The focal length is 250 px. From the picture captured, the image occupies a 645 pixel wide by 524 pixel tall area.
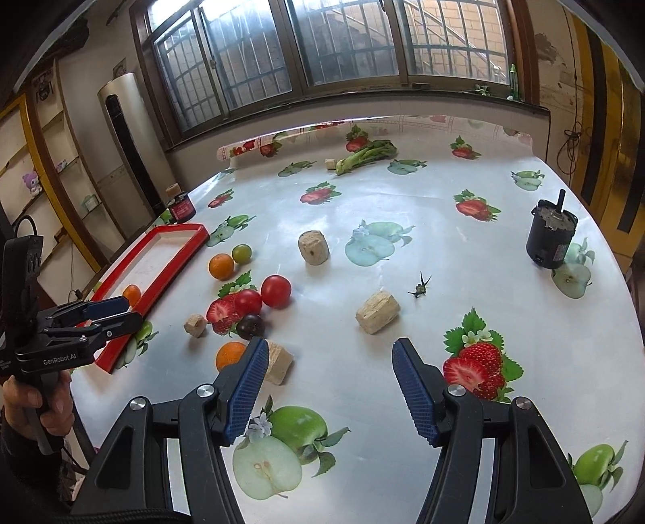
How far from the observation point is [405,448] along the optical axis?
5.55 inches

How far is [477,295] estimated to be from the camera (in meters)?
0.22

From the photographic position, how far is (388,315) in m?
0.21

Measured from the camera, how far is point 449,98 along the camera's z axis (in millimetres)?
867

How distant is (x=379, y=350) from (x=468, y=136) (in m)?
0.57

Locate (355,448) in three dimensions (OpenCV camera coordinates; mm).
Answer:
(19, 124, 149)

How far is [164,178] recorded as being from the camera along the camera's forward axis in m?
1.64

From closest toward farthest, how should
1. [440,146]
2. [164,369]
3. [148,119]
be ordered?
[164,369] < [440,146] < [148,119]

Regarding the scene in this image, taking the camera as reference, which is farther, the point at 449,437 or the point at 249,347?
the point at 249,347

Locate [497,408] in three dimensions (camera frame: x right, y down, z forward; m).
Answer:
(0.060, 0.047, 0.065)

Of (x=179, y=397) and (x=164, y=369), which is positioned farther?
(x=164, y=369)

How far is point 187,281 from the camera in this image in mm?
331

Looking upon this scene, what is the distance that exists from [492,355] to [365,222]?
9.32 inches

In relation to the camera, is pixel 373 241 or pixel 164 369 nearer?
pixel 164 369

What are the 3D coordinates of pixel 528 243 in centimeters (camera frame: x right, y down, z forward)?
(24.9, -4.3, 23.3)

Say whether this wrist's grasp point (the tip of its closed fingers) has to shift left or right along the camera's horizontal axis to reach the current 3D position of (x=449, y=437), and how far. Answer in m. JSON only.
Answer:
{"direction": "right", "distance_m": 0.037}

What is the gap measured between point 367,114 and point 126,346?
1.37 m

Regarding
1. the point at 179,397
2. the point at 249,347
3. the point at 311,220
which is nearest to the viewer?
the point at 249,347

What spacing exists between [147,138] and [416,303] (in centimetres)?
223.2

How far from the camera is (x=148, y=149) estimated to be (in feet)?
4.59

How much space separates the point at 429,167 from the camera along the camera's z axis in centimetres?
44.0

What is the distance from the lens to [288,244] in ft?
1.10

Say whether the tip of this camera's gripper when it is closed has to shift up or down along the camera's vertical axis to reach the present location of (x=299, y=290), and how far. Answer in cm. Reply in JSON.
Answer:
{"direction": "up", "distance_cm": 2.2}

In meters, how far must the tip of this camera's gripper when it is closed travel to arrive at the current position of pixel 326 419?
0.08

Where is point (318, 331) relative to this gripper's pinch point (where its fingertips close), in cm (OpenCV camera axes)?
(-1.1, 1.4, 10.1)

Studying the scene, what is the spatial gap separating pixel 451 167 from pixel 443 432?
50.2cm
